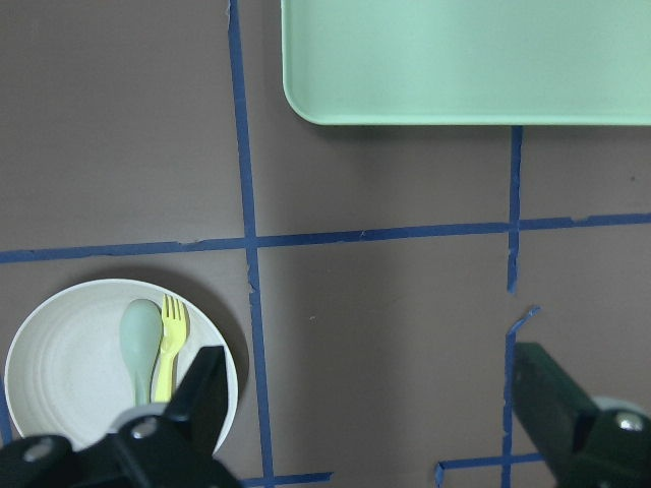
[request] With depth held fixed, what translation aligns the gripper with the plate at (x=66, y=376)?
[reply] 26.1 centimetres left and 13.8 centimetres down.
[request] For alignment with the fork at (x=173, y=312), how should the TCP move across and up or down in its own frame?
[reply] The gripper should go 15.8 centimetres left and 7.5 centimetres down.
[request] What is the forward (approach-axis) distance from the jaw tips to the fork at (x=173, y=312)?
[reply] About 24.5 centimetres along the axis.
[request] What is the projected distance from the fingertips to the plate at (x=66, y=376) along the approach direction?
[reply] Around 24.5 centimetres forward.
